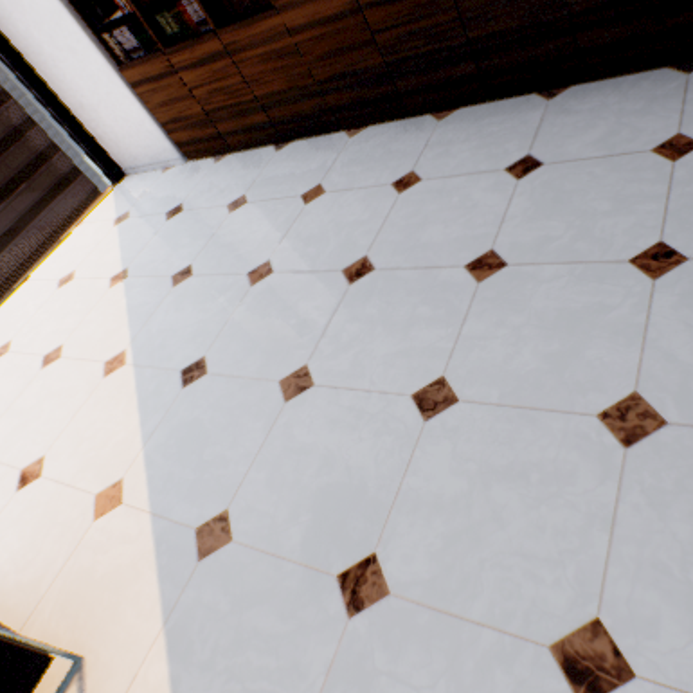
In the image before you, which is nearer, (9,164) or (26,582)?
(26,582)

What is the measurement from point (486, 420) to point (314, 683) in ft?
3.39

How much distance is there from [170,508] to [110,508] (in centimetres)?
38

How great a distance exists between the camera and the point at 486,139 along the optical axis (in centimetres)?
337

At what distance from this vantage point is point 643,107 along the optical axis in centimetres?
287

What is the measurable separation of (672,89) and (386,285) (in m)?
1.84

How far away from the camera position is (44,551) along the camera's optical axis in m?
2.89

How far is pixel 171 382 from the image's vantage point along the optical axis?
10.8 feet

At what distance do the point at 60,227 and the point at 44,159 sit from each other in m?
6.95

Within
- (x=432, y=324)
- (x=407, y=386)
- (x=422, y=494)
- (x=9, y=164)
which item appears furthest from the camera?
(x=9, y=164)

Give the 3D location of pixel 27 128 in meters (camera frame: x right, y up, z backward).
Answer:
(-31.51, 21.86, -59.07)

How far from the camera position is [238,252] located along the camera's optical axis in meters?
3.89

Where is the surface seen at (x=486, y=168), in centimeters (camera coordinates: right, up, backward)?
(81, 102, -318)

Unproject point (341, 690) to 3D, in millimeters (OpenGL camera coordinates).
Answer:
(-9, -1041, -1813)

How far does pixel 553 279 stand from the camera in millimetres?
2424

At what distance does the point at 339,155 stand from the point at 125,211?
2.34 metres

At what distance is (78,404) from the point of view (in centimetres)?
360

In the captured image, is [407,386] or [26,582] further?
[26,582]

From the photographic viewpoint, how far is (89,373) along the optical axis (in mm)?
3779

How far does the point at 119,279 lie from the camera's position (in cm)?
448

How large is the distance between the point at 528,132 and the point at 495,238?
899 millimetres

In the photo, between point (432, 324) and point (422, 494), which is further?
point (432, 324)

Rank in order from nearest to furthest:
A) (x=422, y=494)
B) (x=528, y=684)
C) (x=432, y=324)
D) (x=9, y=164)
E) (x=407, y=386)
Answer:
(x=528, y=684)
(x=422, y=494)
(x=407, y=386)
(x=432, y=324)
(x=9, y=164)
